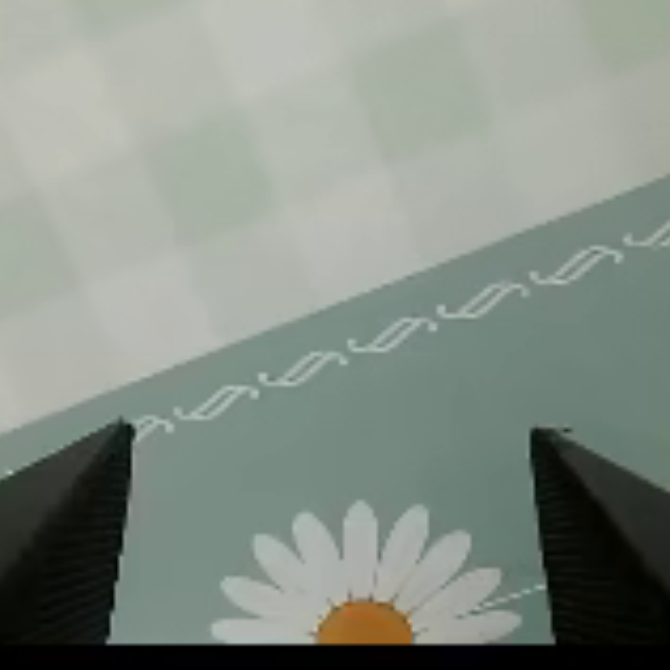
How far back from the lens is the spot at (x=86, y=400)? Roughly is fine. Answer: about 38 cm
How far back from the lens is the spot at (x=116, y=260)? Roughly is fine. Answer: about 37 cm
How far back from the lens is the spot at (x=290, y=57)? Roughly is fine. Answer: about 35 cm
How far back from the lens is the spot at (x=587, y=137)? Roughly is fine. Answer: about 35 cm
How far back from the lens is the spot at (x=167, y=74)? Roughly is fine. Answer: about 35 cm
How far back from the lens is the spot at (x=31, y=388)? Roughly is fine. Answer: about 38 cm
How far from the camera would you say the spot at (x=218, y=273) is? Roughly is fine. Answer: about 37 cm
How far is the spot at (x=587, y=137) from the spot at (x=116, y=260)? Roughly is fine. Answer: about 17 cm
